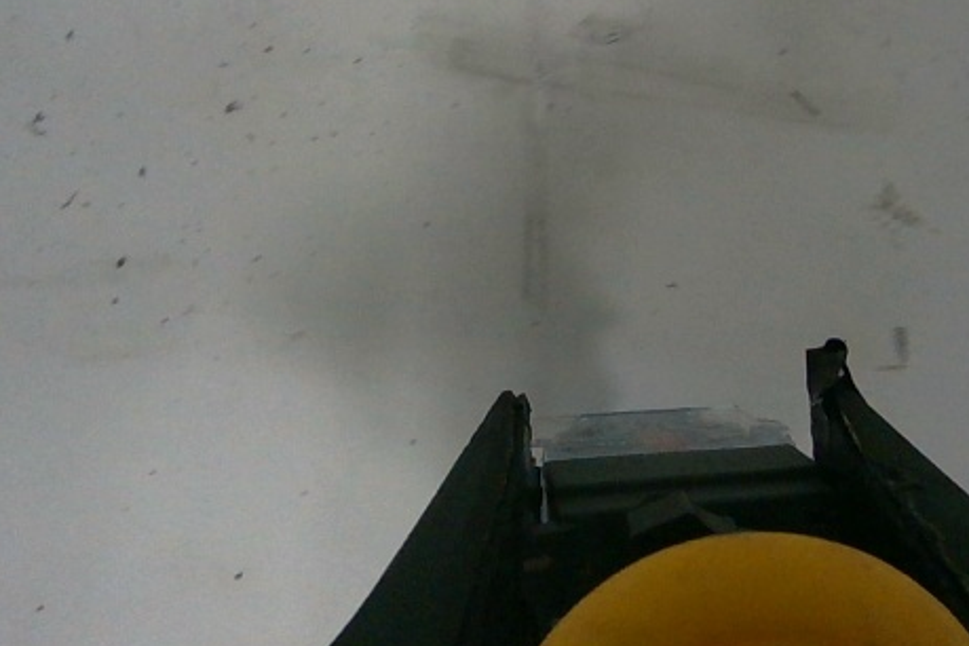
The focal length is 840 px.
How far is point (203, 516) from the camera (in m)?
0.145
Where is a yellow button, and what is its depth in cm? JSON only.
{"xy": [752, 636], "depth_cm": 6.0}
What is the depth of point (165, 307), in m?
0.149
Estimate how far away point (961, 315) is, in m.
0.154
